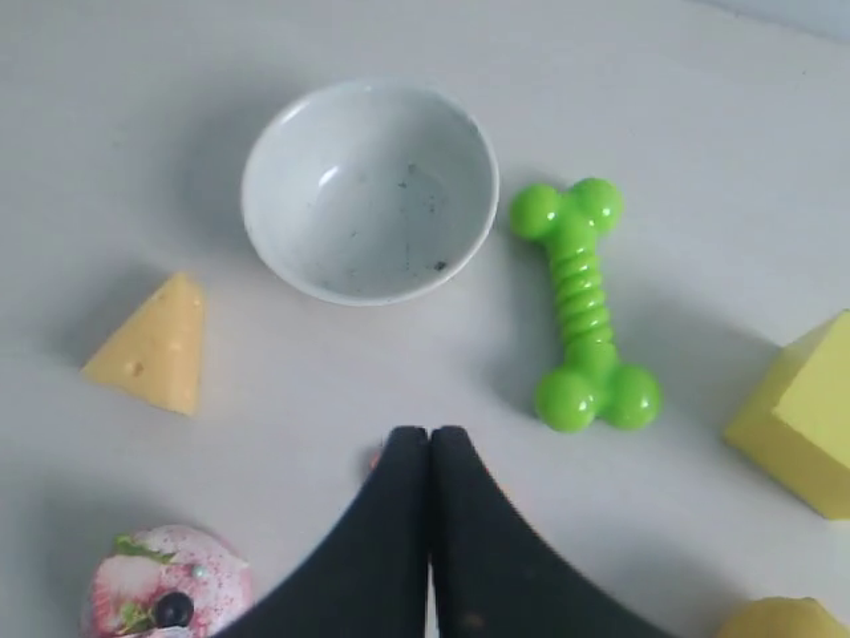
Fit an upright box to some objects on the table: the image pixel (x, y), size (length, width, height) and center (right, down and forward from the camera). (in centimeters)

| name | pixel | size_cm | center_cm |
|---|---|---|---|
| yellow cheese wedge toy | [154, 356] | [6.4, 4.9, 3.4] | [-12.8, 1.4, 33.7] |
| white bowl | [376, 192] | [12.0, 11.8, 5.8] | [-2.7, -5.7, 34.4] |

